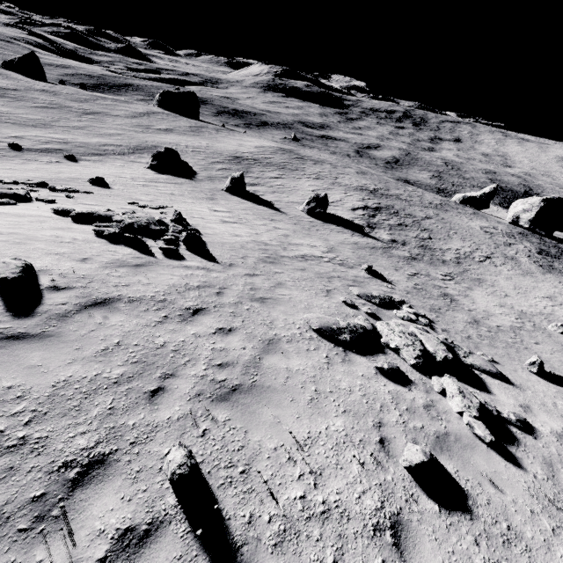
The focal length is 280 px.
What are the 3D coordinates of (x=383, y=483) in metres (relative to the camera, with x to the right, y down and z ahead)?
(1.59, 3.13, 4.37)

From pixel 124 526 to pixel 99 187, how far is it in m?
24.9

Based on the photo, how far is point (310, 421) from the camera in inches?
202

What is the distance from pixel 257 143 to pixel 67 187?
154 ft

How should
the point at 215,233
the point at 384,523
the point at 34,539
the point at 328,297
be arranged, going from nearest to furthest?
the point at 34,539, the point at 384,523, the point at 328,297, the point at 215,233

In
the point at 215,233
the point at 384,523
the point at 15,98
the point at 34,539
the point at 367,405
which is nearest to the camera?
the point at 34,539

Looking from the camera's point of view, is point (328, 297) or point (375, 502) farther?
point (328, 297)

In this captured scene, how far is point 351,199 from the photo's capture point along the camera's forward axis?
36.3m

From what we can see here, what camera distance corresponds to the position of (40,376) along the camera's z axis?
4516mm

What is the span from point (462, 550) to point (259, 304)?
6582 millimetres

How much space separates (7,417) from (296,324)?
6.16 m

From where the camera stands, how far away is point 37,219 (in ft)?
35.8

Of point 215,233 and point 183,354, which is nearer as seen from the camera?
point 183,354

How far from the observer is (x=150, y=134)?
50.5 meters

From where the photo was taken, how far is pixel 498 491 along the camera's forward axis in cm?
482

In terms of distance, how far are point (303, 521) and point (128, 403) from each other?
3104 mm

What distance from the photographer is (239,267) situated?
37.3 ft

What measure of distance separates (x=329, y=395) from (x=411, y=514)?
2.23 metres

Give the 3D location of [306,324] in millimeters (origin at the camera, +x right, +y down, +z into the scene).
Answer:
(755, 1285, 8477)

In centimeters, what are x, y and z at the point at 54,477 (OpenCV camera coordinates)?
(-277, 238, 343)

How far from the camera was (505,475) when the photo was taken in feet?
17.0

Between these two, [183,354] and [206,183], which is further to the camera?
[206,183]

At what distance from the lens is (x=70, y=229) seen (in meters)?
10.5
